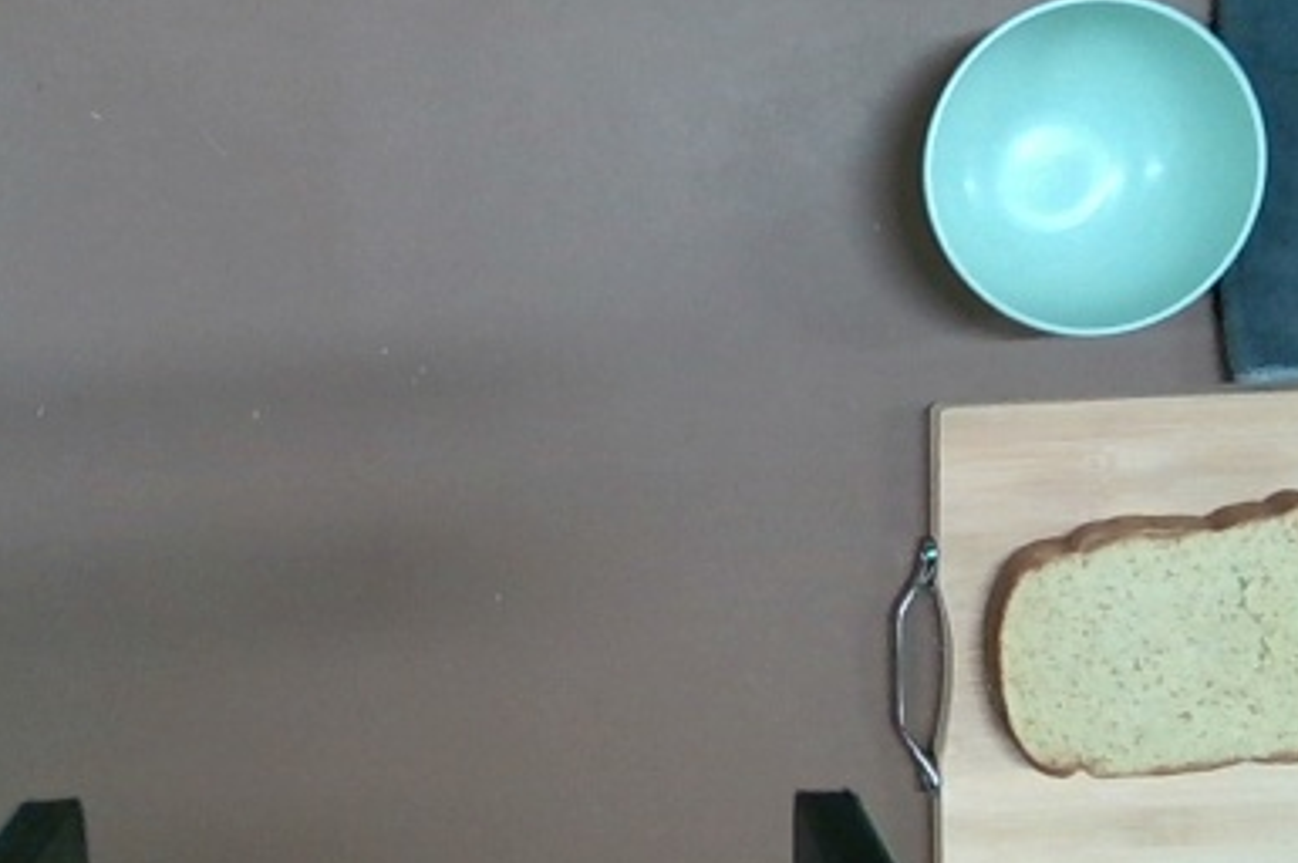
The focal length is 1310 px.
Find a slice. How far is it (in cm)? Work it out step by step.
Pixel: (1164, 642)
Edge pixels: (1145, 513), (1170, 774)
Span in the image = sqrt((1170 - 1145)**2 + (774 - 513)**2) = 262 px
Actual span ~ 11.6 cm
Depth = focal length * actual span / span in the image = 1310 * 11.6 / 262 = 58.0 cm
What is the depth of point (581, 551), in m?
0.585
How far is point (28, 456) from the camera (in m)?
0.591
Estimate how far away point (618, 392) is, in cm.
57.8
